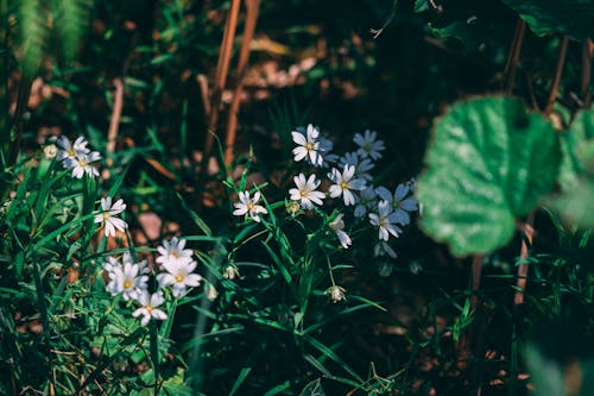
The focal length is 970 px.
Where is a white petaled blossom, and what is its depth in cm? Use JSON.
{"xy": [126, 277], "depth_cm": 51.0}
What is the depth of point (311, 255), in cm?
55.8
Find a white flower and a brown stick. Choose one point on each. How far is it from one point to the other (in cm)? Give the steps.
White flower: at (179, 276), depth ≈ 51.1 cm
Brown stick: at (114, 124), depth ≈ 67.5 cm
Gap in the image plane ≈ 11.3 cm
Depth gap = 67.5 - 51.1 = 16.4 cm
Straight-line distance = sqrt(gap in the image plane^2 + depth gap^2) = sqrt(11.3^2 + 16.4^2) = 19.9 cm
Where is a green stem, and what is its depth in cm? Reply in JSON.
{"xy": [155, 354], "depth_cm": 51.1}
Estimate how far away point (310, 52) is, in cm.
82.9
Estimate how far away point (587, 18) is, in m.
0.521
